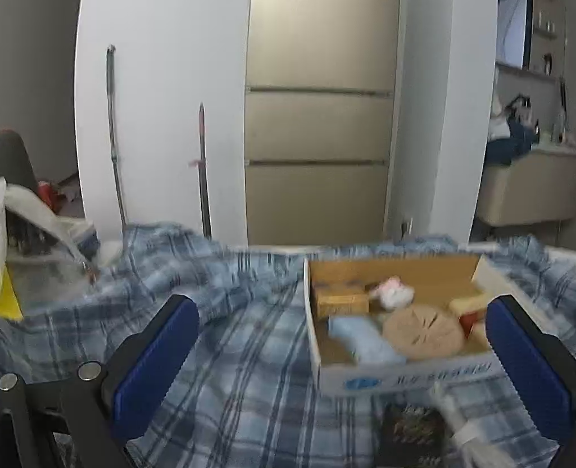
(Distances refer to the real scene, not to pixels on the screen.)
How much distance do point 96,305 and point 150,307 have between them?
6.0cm

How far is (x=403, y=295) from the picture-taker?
1.213 ft

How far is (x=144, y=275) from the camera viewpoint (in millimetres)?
393

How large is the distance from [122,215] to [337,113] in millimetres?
1232

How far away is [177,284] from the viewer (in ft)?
1.294

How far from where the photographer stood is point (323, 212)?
4.088ft

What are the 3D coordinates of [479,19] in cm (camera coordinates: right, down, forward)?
(75.8, -87.0, 104.6)

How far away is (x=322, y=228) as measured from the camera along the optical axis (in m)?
1.272

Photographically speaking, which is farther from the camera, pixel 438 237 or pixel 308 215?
pixel 308 215

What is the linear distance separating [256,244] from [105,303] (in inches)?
37.94

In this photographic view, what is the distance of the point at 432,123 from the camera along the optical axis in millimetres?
1321

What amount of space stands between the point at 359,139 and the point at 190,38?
94.6 centimetres

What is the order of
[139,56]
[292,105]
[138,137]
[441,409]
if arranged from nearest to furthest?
[441,409] → [292,105] → [139,56] → [138,137]

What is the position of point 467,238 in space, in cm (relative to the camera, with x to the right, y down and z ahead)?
(83.0, 3.5, 146.0)

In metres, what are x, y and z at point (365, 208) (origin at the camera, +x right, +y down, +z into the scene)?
(0.286, -0.094, 1.253)

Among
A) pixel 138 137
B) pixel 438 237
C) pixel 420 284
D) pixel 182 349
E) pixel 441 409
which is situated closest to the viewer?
pixel 182 349

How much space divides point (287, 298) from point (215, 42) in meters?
1.407

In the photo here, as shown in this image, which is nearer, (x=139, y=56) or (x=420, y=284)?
(x=420, y=284)

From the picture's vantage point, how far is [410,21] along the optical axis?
4.563 feet

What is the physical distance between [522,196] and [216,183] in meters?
1.507

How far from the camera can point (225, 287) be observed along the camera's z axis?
40.4cm

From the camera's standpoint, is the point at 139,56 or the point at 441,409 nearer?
the point at 441,409

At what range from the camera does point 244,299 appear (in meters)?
0.390
